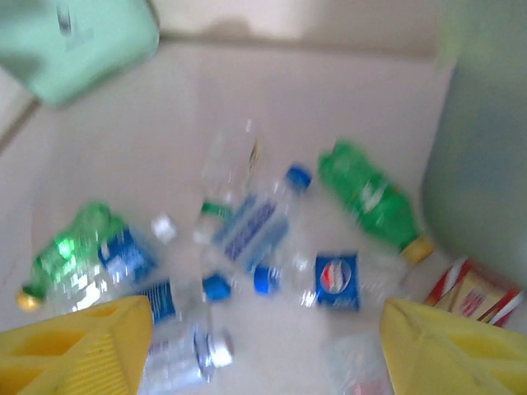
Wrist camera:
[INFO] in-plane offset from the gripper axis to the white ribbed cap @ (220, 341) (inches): 1.8 left and 8.0 down
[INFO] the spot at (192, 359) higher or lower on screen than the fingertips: lower
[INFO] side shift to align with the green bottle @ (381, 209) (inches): 4.7 right
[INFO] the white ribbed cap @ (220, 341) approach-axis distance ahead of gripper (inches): 6.2
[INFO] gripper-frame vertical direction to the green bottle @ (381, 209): down
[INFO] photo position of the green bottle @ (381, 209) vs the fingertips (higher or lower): higher
